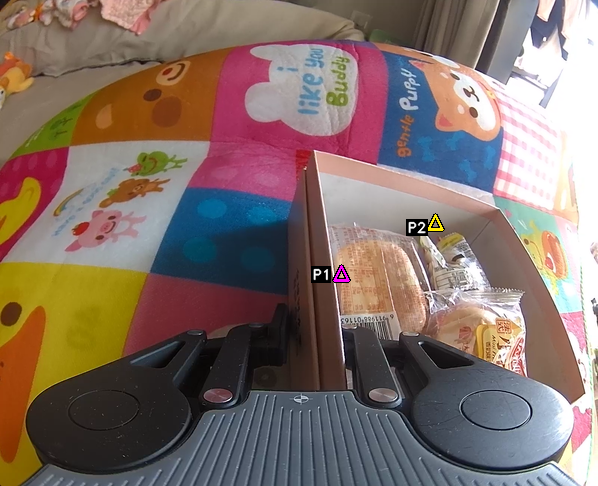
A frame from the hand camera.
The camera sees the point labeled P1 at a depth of 0.161 m.
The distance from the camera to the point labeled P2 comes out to 0.230 m.
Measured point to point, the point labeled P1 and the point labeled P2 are 0.125 m apart.
